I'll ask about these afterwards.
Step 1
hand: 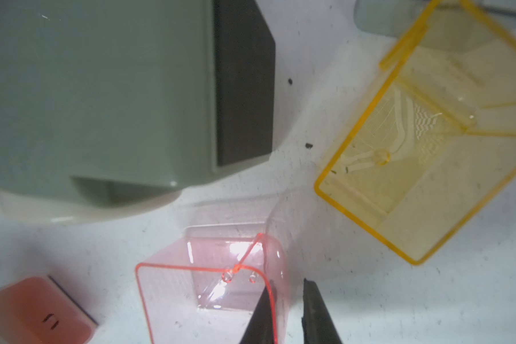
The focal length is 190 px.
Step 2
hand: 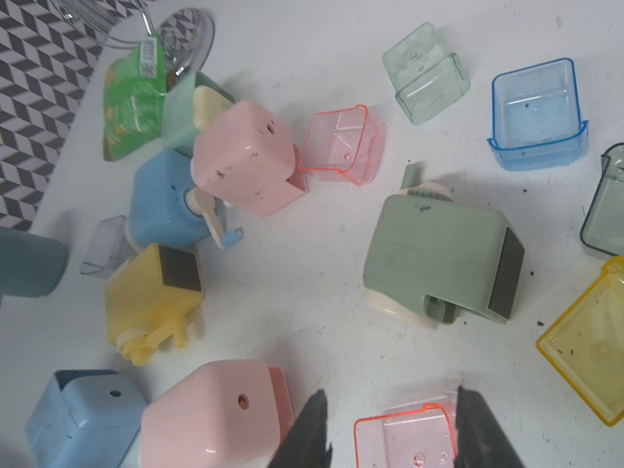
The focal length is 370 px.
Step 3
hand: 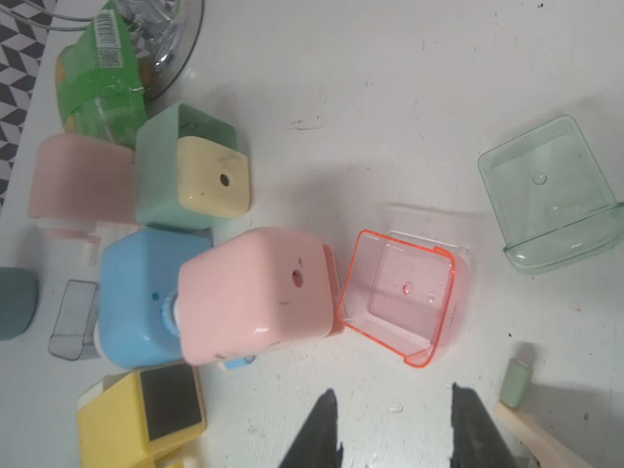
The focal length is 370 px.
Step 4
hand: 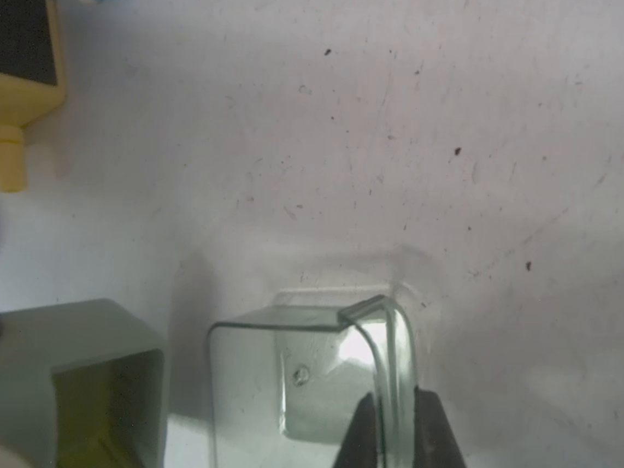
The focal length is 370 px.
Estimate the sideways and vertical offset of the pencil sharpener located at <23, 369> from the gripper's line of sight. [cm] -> Slide 9.5 centimetres to the left and 0.6 centimetres up.
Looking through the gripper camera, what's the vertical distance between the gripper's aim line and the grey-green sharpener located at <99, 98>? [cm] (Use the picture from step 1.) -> Estimate: 8.3 centimetres up.
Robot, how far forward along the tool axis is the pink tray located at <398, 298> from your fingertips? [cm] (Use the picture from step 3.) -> 10.5 centimetres more.
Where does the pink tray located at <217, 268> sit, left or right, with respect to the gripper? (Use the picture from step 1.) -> left
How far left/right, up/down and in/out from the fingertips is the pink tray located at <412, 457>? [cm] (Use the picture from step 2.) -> Shift 2.2 centimetres to the right, 13.2 centimetres down and 6.3 centimetres forward.
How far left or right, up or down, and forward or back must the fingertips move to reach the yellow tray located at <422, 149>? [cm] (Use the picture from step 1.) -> Approximately 5.8 centimetres to the right, 6.1 centimetres up and 1.8 centimetres forward.
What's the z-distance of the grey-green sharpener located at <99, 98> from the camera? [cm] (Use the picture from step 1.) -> Maybe 4.1 centimetres.
